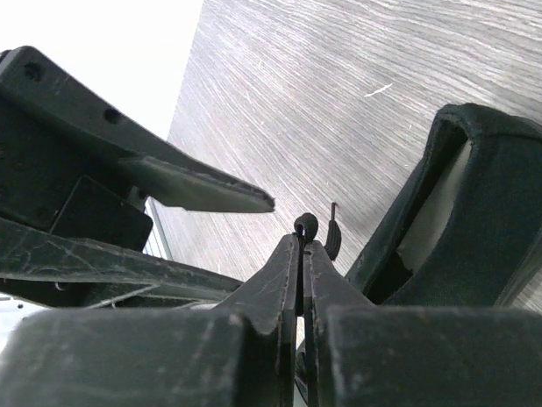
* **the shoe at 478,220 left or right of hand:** right
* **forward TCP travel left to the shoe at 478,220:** 0.6 cm
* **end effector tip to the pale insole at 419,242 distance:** 5.6 cm
